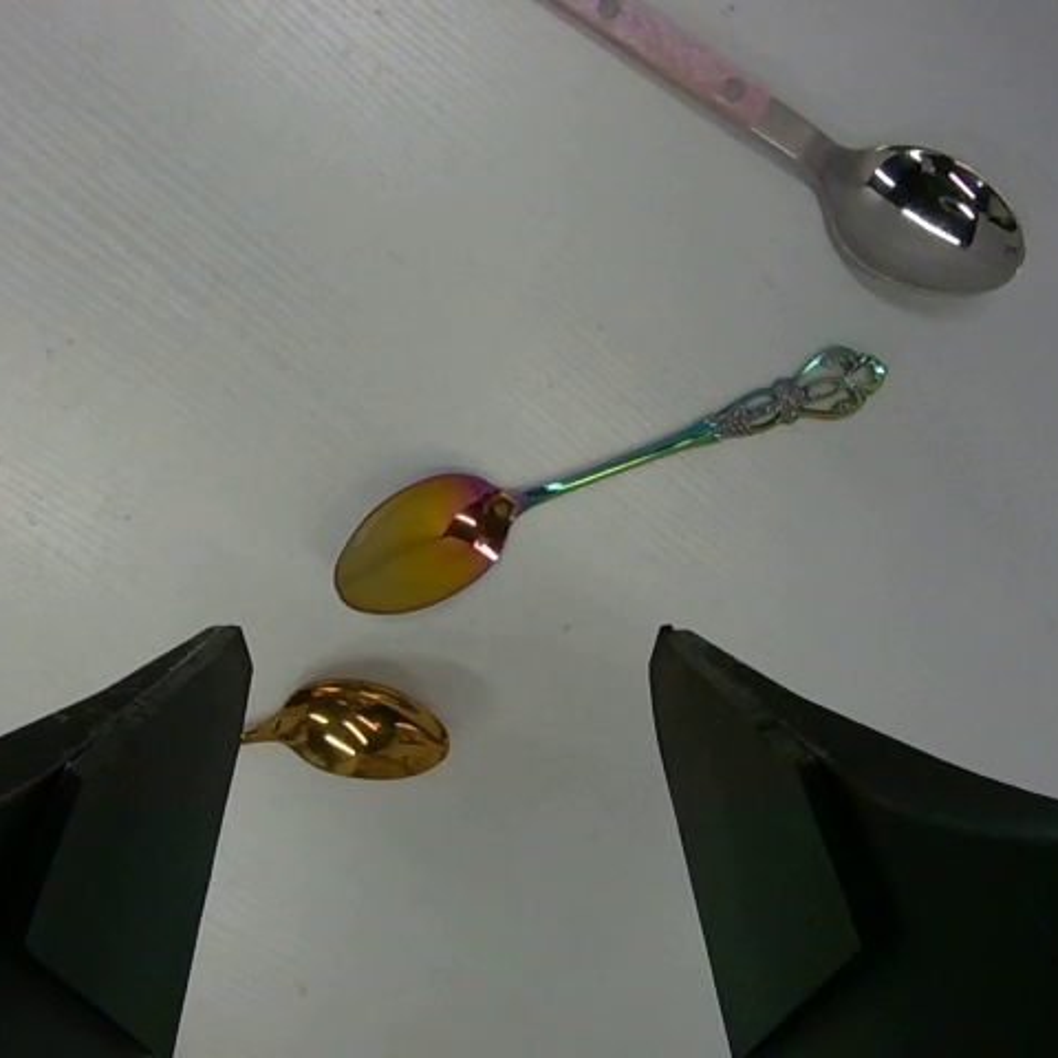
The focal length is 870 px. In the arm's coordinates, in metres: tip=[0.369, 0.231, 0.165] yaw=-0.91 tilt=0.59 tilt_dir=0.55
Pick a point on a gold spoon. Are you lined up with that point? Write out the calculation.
Gold spoon: at (355, 728)
Spot straight below the gripper: (418, 461)
Error right in the picture ≈ -0.025 m
Error up in the picture ≈ -0.093 m
Picture right, in the arm's axes = (cos(yaw), sin(yaw)) = (cos(-0.91), sin(-0.91)) = (0.614, -0.790)
Picture up, in the arm's axes = (-sin(yaw), cos(yaw)) = (0.790, 0.614)
Move = error right × picture right + error up × picture up = -0.025 × (0.614, -0.790) + (-0.093) × (0.790, 0.614) = (-0.089, -0.037) m
New position = tip + move = (0.369, 0.231) + (-0.089, -0.037) = (0.280, 0.194) m
Length of the move = √((-0.089)² + (-0.037)²) = 0.096 m
Lined up (within 0.02 m)? 0.096 ≥ 0.02, so no
